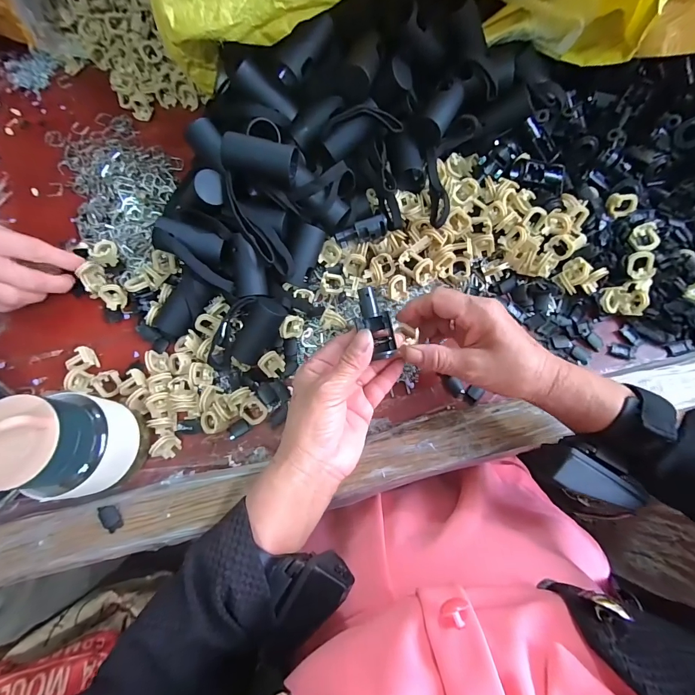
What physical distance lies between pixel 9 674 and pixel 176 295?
2.357 ft

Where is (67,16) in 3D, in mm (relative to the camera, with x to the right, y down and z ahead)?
(-350, -413, 438)

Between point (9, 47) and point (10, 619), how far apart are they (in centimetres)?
82.9

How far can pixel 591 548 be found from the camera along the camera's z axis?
14.25 inches

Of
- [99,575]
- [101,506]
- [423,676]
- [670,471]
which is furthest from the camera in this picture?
[99,575]

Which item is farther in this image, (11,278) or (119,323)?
(119,323)

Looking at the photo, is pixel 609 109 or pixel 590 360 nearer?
pixel 590 360

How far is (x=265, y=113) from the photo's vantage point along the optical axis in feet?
1.08

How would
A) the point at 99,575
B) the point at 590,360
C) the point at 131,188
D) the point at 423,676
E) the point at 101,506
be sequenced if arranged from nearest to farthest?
1. the point at 423,676
2. the point at 101,506
3. the point at 590,360
4. the point at 131,188
5. the point at 99,575

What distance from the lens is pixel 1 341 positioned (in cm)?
36.5

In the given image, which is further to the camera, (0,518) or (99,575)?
(99,575)

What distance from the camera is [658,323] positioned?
357 millimetres

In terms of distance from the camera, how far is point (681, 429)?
0.23m

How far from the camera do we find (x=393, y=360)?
0.29 metres

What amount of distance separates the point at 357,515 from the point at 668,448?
24.8 cm

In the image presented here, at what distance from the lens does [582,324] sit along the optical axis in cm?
36.3

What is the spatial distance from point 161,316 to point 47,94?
1.269ft

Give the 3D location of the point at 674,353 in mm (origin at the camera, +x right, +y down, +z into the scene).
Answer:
(332, 6, 356)

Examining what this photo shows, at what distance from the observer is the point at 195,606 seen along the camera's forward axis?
203mm

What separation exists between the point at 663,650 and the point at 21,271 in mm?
504

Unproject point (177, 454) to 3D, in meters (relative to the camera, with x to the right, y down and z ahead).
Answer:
(-0.161, 0.101, 0.332)

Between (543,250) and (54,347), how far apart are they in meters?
0.52

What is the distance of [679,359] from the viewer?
0.34 meters
